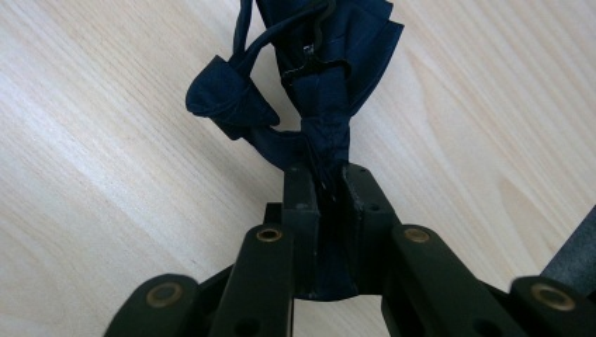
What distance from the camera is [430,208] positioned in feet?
0.53

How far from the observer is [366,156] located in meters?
0.15

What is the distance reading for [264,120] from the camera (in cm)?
10.6

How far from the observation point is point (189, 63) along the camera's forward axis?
136mm

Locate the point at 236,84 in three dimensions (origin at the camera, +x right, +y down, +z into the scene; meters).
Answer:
(-0.018, -0.025, 0.093)

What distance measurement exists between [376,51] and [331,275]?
0.07 meters

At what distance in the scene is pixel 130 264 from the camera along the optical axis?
133 mm

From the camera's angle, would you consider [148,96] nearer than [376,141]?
Yes

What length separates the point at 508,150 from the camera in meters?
0.17

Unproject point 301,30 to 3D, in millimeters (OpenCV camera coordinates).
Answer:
(1, -43, 94)

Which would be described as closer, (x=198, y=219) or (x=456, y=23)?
(x=198, y=219)

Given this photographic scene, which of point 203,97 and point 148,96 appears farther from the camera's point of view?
point 148,96

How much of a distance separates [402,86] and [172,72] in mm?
112

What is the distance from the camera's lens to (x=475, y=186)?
0.17 meters

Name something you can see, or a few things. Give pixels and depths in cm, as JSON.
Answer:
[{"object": "tabletop", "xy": [99, 141], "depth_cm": 13.0}, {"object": "cloth", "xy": [314, 84], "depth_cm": 9.4}]

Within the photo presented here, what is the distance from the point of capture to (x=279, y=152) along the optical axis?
11.5 cm

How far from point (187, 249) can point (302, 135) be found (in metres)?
0.08
